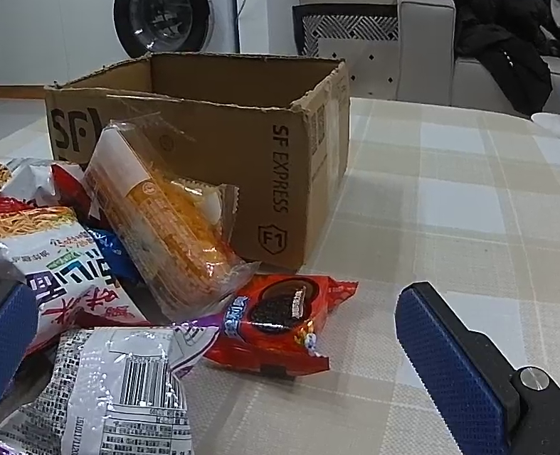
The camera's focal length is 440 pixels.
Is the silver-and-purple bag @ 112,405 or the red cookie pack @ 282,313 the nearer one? The silver-and-purple bag
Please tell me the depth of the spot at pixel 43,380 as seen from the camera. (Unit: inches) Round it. 8 inches
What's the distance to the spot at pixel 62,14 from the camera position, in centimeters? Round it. 223 centimeters
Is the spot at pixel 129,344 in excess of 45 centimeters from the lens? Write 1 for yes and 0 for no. 0
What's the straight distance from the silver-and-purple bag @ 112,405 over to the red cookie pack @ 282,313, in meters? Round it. 0.10 meters
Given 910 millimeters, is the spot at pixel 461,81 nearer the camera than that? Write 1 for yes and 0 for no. 0
